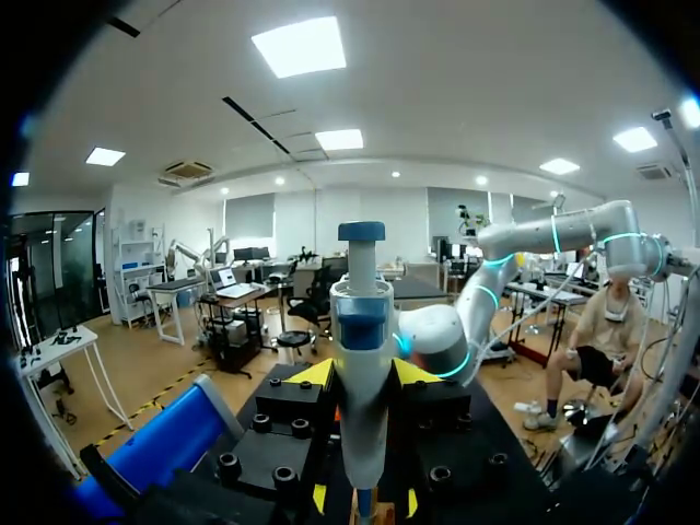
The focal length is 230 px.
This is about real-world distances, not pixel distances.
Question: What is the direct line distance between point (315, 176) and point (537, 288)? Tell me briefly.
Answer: I get 4.23 metres.

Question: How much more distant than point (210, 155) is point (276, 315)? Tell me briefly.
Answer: Point (276, 315) is farther by 0.99 metres.

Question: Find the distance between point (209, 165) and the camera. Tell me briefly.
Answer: 2.99 metres or so.

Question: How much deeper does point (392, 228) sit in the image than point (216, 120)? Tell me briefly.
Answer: My estimate is 3.53 metres.

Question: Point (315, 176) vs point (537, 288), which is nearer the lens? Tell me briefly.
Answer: I'd say point (537, 288).

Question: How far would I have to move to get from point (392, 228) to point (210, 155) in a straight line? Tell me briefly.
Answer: About 4.06 metres apart.

